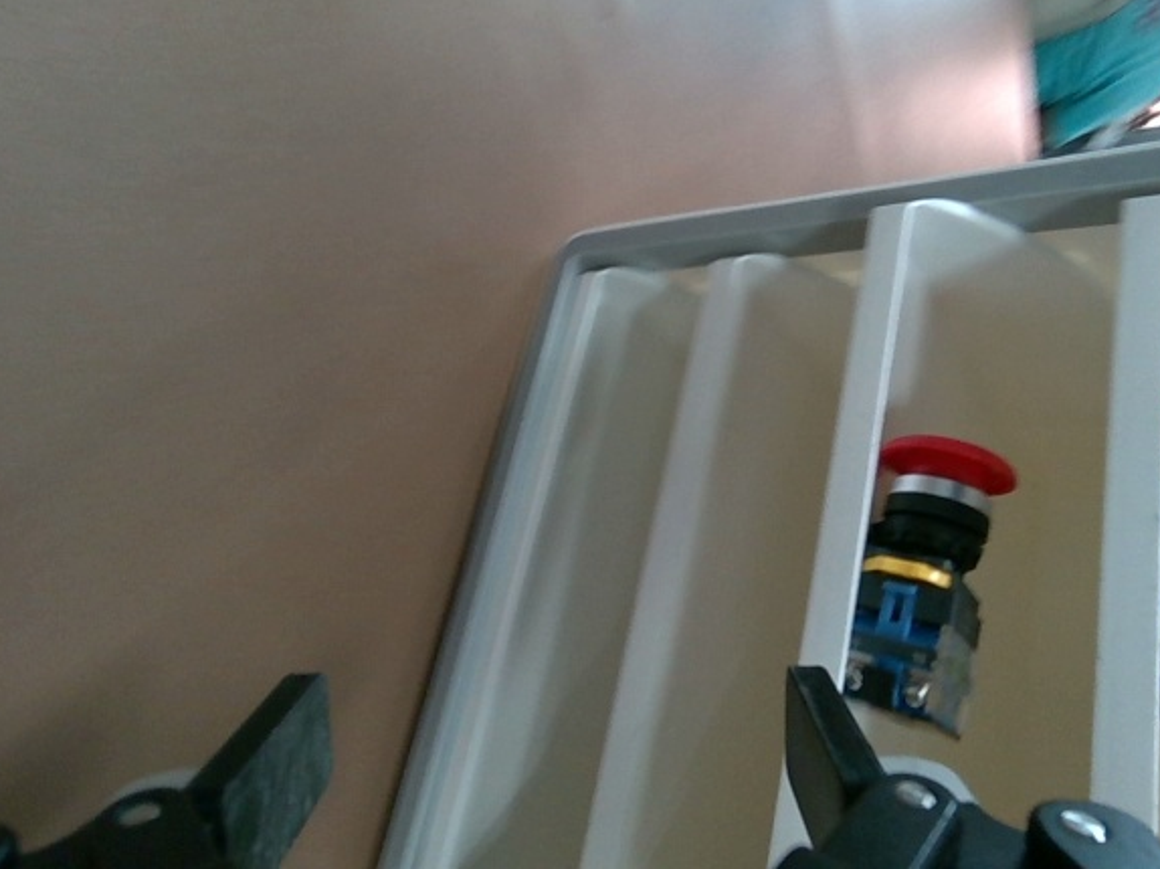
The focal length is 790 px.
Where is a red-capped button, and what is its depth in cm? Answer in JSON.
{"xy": [938, 455], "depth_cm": 21.7}
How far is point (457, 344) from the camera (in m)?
0.298
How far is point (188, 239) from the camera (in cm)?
21.6
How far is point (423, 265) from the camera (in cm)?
28.4
